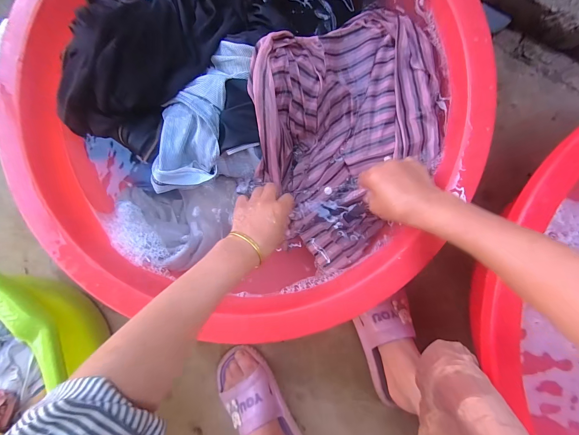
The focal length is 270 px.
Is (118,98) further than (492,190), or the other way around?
(492,190)

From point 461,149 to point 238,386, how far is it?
0.532 m

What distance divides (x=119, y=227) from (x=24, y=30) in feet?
1.011

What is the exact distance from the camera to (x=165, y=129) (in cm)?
37.8

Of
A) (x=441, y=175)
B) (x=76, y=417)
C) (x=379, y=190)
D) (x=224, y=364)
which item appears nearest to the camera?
(x=76, y=417)

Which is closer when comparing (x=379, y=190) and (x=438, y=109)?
(x=379, y=190)

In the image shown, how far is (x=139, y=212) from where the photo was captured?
431mm

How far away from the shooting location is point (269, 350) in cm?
52.5

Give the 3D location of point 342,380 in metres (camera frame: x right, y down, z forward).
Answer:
(0.103, 0.315, 0.518)

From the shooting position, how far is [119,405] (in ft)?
0.601

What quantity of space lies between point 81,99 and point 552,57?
849 mm

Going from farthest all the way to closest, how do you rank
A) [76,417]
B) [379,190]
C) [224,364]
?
1. [224,364]
2. [379,190]
3. [76,417]

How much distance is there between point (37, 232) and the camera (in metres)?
0.371

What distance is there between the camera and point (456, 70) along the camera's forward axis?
38.8 centimetres

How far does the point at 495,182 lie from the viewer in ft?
1.705

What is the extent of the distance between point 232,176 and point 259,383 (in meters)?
0.366

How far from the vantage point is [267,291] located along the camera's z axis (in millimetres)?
419

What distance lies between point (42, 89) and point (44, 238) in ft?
0.746

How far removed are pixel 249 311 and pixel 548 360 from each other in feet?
1.494

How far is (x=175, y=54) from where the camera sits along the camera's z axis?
1.200ft

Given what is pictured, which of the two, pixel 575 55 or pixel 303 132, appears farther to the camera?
pixel 575 55

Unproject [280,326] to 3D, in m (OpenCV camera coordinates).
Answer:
(-0.013, 0.149, 0.369)

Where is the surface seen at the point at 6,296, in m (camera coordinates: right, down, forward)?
(-0.364, 0.102, 0.344)
